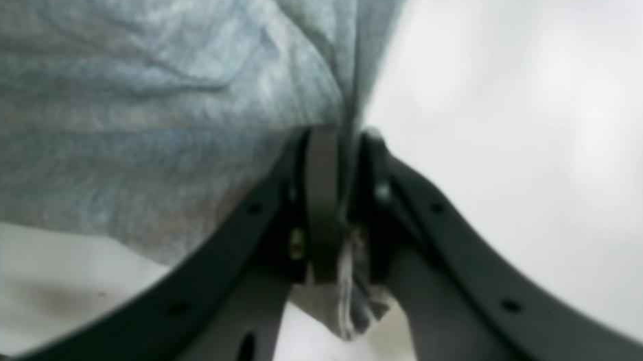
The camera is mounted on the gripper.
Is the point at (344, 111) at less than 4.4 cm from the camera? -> no
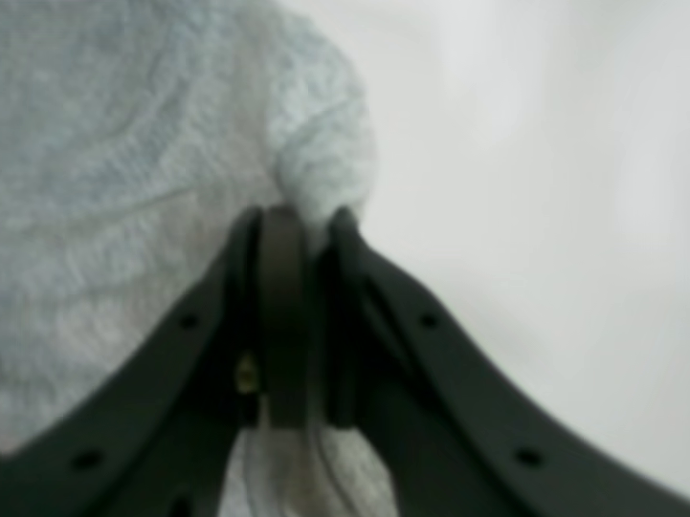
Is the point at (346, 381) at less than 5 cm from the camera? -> no
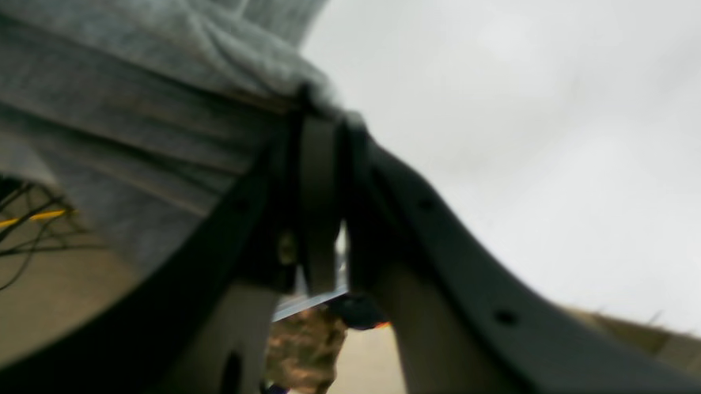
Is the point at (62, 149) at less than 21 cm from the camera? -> yes
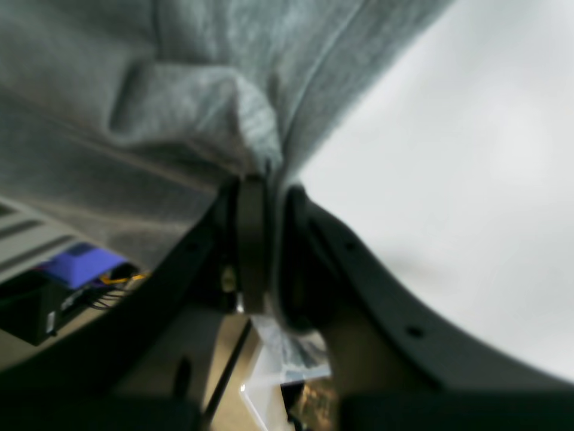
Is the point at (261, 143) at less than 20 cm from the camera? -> yes
